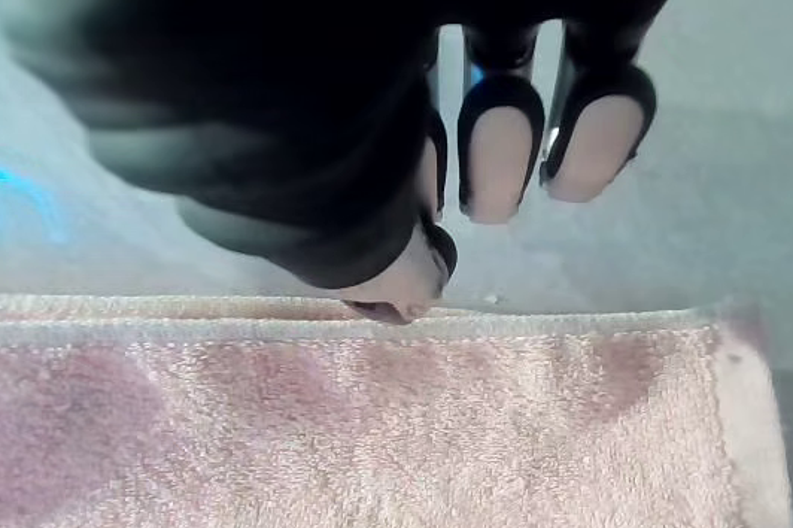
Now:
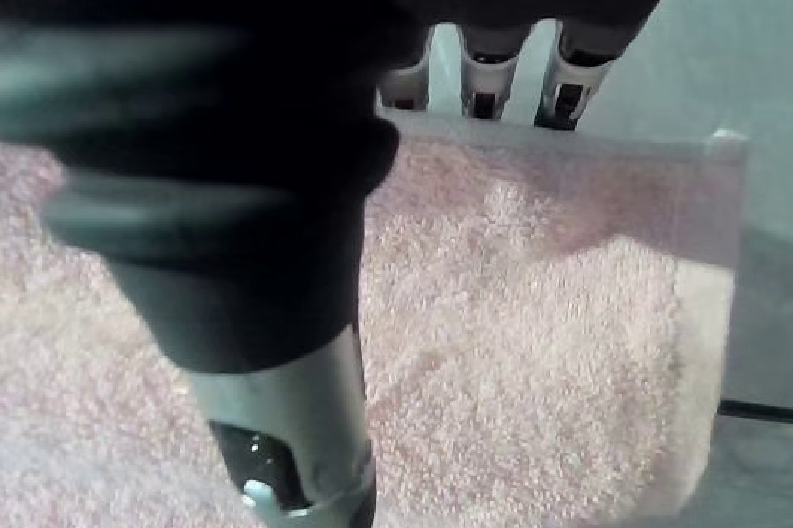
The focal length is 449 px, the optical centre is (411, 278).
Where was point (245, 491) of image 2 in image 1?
out of view
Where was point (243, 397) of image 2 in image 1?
out of view
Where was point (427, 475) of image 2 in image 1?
out of view
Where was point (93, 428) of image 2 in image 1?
out of view
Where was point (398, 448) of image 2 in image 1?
out of view
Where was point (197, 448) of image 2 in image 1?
out of view
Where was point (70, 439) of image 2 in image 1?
out of view
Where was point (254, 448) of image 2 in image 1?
out of view
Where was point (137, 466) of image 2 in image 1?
out of view
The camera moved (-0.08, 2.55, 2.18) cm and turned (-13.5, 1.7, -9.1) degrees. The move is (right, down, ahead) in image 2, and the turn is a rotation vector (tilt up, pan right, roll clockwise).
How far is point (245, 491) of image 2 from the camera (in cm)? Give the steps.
Match in image 1: out of view, so can't triangulate
Estimated depth ≈ 6.9 cm
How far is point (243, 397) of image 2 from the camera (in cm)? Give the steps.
Match in image 1: out of view, so can't triangulate
Estimated depth ≈ 6.2 cm
